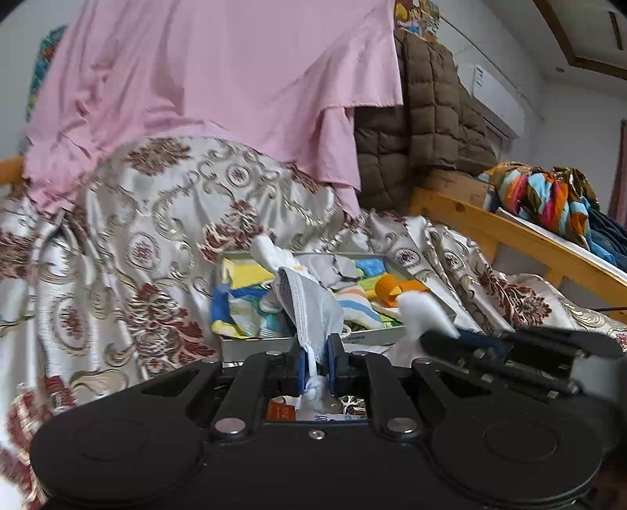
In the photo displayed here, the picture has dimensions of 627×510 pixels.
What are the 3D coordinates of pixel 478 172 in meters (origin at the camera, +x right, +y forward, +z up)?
(0.515, 0.797, 0.316)

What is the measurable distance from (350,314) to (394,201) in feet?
1.89

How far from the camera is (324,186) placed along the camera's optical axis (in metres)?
0.79

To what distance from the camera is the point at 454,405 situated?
0.06 metres

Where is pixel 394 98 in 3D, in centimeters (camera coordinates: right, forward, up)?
(23.3, 75.5, 52.2)

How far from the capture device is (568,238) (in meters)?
0.48

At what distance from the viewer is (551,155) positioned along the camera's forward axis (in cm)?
206.0

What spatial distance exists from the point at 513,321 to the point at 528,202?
1.172 ft

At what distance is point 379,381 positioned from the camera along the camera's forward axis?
83 millimetres

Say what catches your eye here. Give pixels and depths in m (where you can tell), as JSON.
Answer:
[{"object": "pink draped sheet", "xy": [219, 78], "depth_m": 0.802}, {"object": "orange strap", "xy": [395, 288]}, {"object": "glossy satin bedspread", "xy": [129, 251], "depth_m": 0.407}, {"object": "white glove", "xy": [270, 253], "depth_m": 0.315}, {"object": "grey pleated face mask", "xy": [313, 310], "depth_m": 0.147}, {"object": "brown quilted jacket", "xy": [423, 129], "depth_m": 0.730}]

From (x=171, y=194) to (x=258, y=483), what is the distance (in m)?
0.57

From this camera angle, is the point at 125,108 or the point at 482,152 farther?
the point at 482,152

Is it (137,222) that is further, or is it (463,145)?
(463,145)

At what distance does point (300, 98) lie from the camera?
3.097 feet

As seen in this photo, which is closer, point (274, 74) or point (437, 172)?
point (437, 172)

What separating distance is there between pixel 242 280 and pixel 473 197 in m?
0.63

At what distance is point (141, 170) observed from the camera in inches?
20.07

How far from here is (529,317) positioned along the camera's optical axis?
41.5 cm
